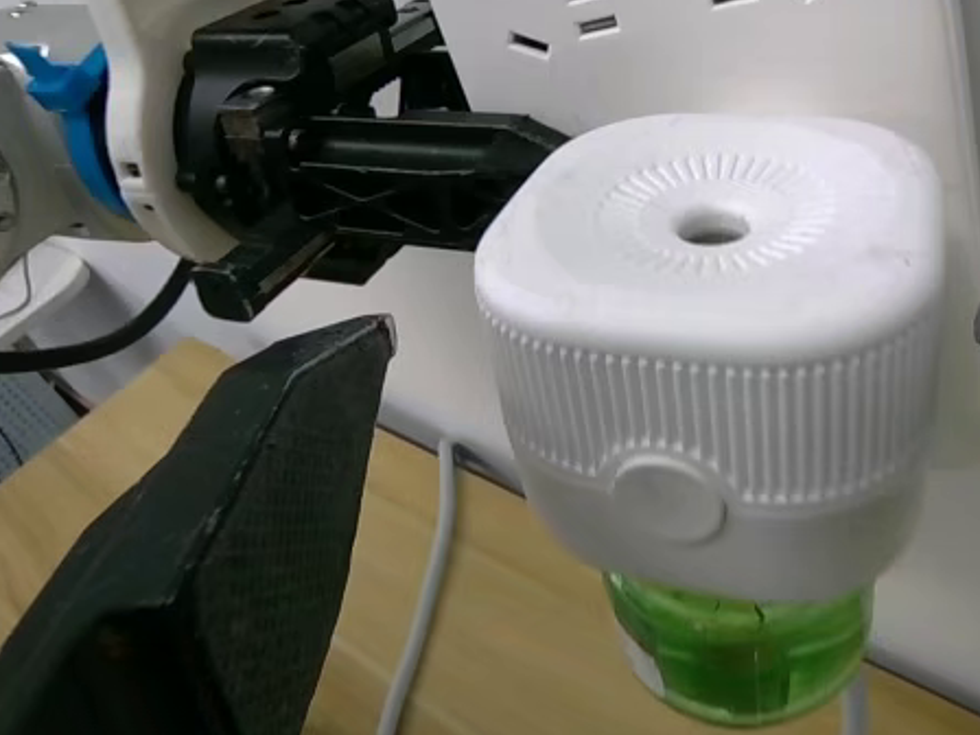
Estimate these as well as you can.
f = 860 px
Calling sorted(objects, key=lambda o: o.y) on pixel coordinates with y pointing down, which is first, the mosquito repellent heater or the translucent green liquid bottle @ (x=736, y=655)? The mosquito repellent heater
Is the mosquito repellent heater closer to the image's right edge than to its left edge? Yes
